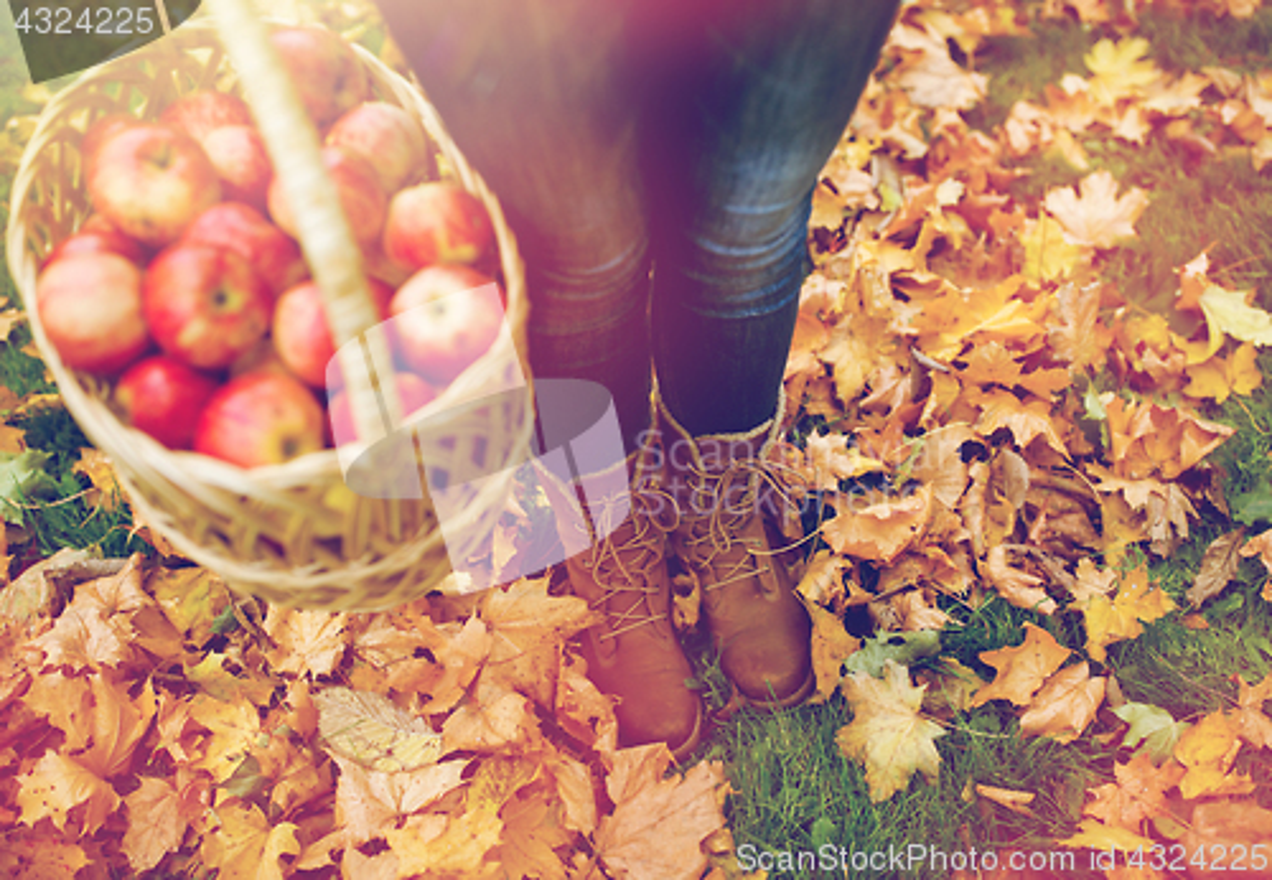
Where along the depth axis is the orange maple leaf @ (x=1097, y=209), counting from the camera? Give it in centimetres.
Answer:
97.1 cm, roughly.
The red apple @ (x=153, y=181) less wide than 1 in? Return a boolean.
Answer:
false
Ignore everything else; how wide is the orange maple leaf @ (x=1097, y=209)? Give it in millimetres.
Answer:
I'd estimate 106 mm.
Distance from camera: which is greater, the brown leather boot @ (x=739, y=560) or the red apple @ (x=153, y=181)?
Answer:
My answer is the brown leather boot.
